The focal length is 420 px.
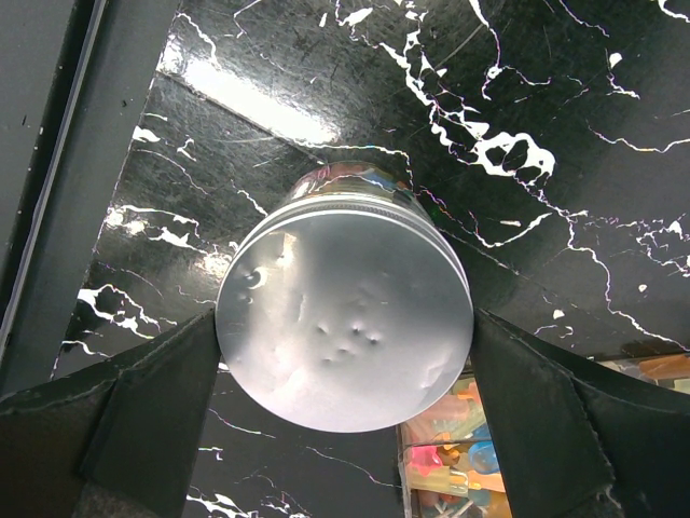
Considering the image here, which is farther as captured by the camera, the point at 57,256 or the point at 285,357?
the point at 57,256

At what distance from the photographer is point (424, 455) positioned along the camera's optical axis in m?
0.260

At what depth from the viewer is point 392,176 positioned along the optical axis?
224mm

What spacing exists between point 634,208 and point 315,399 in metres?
0.200

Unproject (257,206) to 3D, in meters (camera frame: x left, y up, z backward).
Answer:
(0.051, 0.031, -0.232)

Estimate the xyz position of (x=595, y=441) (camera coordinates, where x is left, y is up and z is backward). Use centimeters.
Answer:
(-4.3, -3.1, -7.3)

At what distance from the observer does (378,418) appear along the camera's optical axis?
0.150 m

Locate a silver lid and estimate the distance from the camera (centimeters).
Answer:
[345,313], 13.6 centimeters

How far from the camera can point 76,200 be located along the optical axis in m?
0.244

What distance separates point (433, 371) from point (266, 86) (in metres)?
0.159

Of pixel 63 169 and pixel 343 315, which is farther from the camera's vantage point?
pixel 63 169

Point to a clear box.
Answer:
[458, 453]

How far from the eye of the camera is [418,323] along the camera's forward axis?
138 millimetres

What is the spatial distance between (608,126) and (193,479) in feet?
1.122

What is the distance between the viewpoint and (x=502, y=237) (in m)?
0.234

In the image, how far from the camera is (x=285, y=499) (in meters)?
0.303

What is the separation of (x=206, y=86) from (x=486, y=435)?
253mm

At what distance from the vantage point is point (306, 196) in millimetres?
142

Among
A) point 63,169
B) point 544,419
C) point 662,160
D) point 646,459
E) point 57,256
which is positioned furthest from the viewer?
point 57,256
